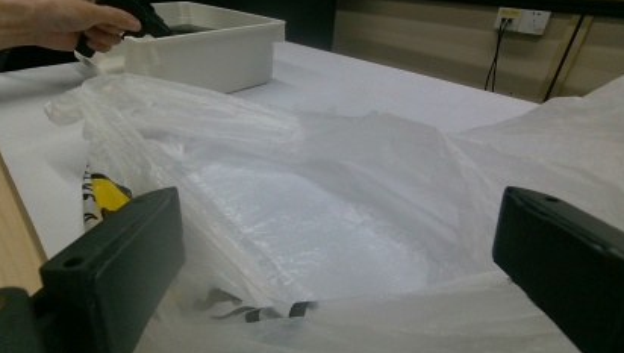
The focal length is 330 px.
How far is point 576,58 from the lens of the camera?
118.8cm

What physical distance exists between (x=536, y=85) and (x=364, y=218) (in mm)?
1411

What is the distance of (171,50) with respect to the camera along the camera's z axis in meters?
0.345

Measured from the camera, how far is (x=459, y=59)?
1428 mm

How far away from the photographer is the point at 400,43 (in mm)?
1569

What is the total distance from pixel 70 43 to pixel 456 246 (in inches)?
20.51

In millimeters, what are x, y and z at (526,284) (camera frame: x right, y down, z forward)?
(52, 26, 79)

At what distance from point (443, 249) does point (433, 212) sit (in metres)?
0.033

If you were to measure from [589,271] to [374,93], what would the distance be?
0.398m

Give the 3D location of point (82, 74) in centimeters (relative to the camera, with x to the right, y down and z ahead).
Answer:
(-34.4, -15.2, 48.5)

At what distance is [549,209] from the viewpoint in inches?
2.93

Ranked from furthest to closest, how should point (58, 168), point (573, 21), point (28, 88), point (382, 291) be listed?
point (573, 21) → point (28, 88) → point (58, 168) → point (382, 291)

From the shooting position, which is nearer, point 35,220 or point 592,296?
point 592,296

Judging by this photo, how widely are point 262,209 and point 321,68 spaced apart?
1.161 feet

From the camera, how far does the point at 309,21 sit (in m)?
1.248

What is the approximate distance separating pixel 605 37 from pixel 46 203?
155.9cm

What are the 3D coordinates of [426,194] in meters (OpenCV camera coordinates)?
(0.087, 0.014, 0.251)

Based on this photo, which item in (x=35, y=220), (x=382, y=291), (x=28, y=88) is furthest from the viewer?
(x=28, y=88)

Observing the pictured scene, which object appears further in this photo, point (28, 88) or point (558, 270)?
point (28, 88)

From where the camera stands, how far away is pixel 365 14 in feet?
5.308

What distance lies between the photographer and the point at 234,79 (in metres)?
0.419

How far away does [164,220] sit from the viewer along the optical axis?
0.084 meters

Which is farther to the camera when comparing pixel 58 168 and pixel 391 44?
pixel 391 44
